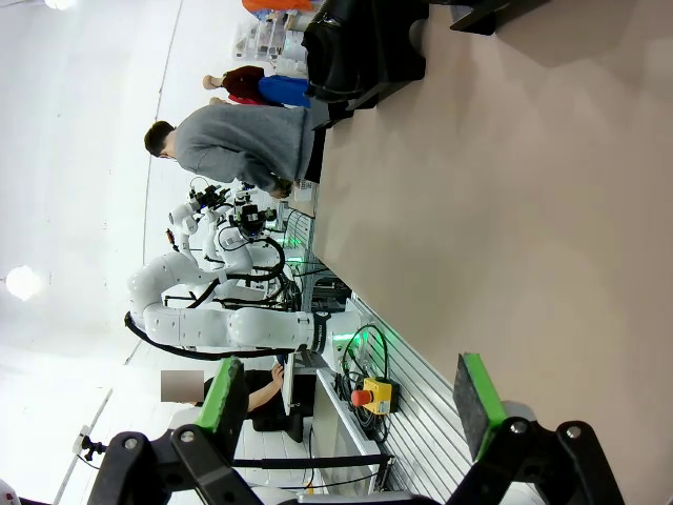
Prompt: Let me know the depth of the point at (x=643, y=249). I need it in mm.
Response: 199 mm

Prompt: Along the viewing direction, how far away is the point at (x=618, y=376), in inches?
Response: 8.1 in

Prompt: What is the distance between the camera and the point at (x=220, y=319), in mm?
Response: 978 mm

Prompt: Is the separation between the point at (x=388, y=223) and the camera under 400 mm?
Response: no

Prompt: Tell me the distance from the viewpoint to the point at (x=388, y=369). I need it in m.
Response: 0.916 m

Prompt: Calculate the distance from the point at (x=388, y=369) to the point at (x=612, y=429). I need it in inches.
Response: 28.9 in

